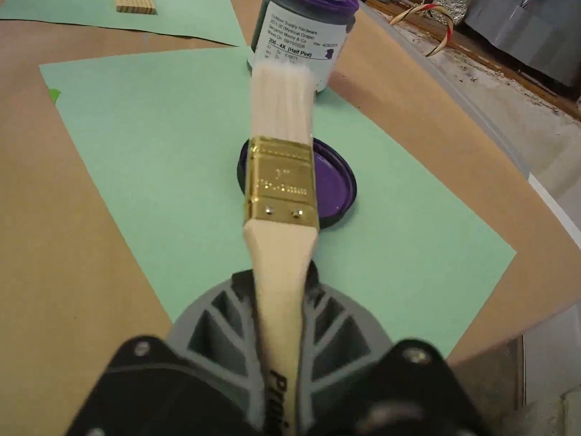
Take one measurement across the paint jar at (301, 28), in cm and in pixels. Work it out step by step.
Actual size ≈ 6.6 cm
Opposite edges: (259, 14), (343, 43)
Size in the image = √((343 − 259)² + (43 − 14)²) = 89 px
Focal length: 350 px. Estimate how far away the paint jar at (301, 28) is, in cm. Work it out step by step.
Distance = focal length × actual size / size in the image = 350 × 6.6 / 89 = 26.0 cm
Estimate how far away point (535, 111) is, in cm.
132.9
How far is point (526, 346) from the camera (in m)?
1.061
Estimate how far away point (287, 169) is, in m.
0.141
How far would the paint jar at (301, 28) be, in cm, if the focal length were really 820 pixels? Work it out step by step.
Distance = focal length × actual size / size in the image = 820 × 6.6 / 89 = 60.8 cm
